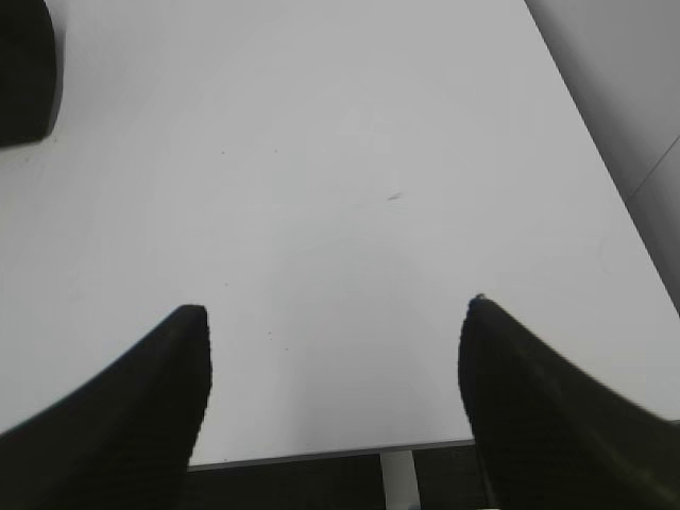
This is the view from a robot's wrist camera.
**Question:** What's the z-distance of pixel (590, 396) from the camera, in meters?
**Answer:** Roughly 0.080 m.

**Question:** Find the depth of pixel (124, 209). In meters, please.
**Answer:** Roughly 0.377 m.

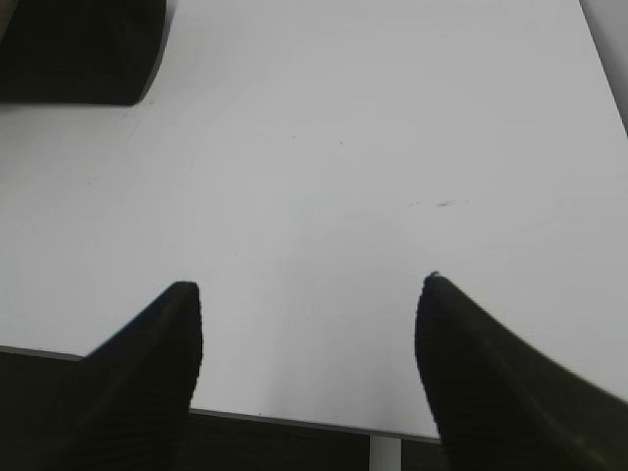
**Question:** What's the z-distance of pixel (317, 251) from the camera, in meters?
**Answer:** Roughly 0.355 m.

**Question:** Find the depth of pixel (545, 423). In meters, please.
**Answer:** Roughly 0.064 m.

